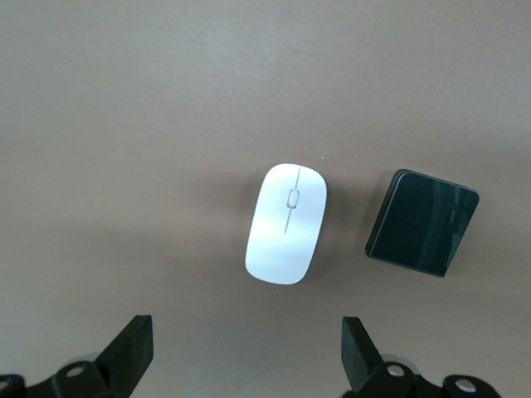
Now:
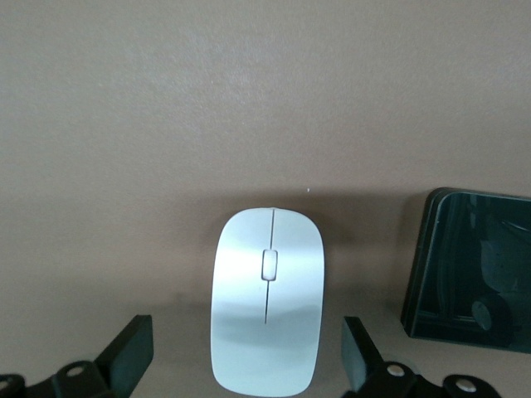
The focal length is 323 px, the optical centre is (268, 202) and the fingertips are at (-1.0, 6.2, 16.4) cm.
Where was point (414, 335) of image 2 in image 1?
[371, 255]
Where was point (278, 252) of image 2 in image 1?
[299, 192]
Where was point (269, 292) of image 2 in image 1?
[290, 215]
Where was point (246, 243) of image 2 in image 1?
[280, 184]
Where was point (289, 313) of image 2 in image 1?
[300, 229]
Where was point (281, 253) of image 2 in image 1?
[301, 193]
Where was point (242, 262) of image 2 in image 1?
[277, 195]
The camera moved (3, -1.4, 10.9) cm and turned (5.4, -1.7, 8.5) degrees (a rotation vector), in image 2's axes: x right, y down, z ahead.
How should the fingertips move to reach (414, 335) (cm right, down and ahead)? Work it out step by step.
In image 1: (371, 255)
Lens distortion: small
Corrected for the turn = (371, 255) rotated by (-5.4, 1.7, -8.5) degrees = (393, 270)
Disparity in y = 270 - 335 = -65 px
Pixels from centre = 270 - 202 = 68 px
Depth = (focal length * move down - pixels from centre * move ahead) / disparity = (323 * (-1.4) - 68 * 10.9) / (-65) = (-452.2 - 741.2) / (-65) = -1193.4 / (-65) = 18.4 cm
Right of the camera = (x - centre x) * depth / focal length = (414 - 268) * 18.4 / 323 = 8.3 cm
Down from the camera = (y - centre y) * depth / focal length = (335 - 202) * 18.4 / 323 = 7.6 cm
Offset = (right, down, depth) - fingertips = (8.3, 7.6, 18.4) - (-1.0, 6.2, 16.4) = (9.3, 1.4, 2.0) cm
Between the fingers? no
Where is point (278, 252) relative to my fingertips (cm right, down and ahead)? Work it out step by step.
In image 1: (299, 192)
Lens distortion: small
Corrected for the turn = (299, 192) rotated by (-5.4, 1.7, -8.5) degrees = (309, 217)
Disparity in y = 217 - 252 = -35 px
Pixels from centre = 217 - 202 = 15 px
Depth = (focal length * move down - pixels from centre * move ahead) / disparity = (323 * (-1.4) - 15 * 10.9) / (-35) = (-452.2 - 163.5) / (-35) = -615.7 / (-35) = 17.6 cm
Right of the camera = (x - centre x) * depth / focal length = (278 - 268) * 17.6 / 323 = 0.5 cm
Down from the camera = (y - centre y) * depth / focal length = (252 - 202) * 17.6 / 323 = 2.7 cm
Offset = (right, down, depth) - fingertips = (0.5, 2.7, 17.6) - (-1.0, 6.2, 16.4) = (1.5, -3.5, 1.2) cm
Between the fingers? no
